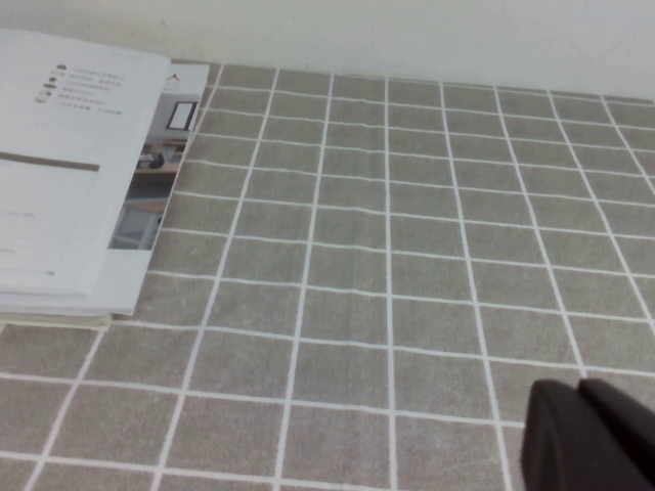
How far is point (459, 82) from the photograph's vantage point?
0.567 m

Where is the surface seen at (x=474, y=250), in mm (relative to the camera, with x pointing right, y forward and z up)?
(93, 387, 6)

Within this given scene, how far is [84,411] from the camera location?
277 mm

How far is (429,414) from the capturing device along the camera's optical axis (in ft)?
0.958

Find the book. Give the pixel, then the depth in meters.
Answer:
(72, 184), 0.375 meters

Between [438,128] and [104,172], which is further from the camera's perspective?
[438,128]

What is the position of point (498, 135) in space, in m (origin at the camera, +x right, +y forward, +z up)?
(0.139, 0.501, 0.100)

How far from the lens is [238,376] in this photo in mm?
298

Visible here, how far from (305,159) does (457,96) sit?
0.176m

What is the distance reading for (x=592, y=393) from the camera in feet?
0.352

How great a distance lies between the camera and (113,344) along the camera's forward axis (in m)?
0.308

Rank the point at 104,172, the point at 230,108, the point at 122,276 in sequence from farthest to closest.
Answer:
1. the point at 230,108
2. the point at 104,172
3. the point at 122,276

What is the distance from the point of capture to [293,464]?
266 mm

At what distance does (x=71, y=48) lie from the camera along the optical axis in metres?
0.502

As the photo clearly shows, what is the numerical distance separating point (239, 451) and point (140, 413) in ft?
0.160

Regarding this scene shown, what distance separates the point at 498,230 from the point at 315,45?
0.253 meters

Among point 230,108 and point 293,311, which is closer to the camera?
point 293,311

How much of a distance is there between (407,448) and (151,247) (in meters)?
0.174
